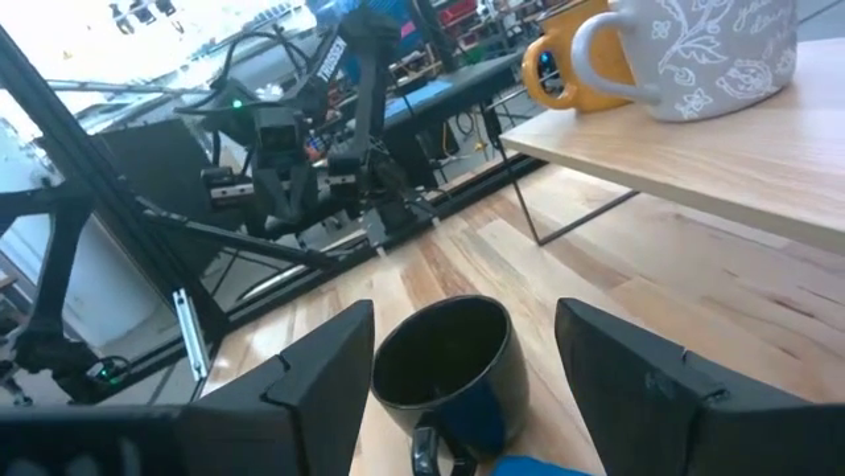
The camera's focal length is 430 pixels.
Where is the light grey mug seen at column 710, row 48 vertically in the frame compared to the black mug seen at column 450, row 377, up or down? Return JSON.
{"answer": "up"}

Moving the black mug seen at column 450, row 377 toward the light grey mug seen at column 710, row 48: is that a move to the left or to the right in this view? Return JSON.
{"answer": "right"}

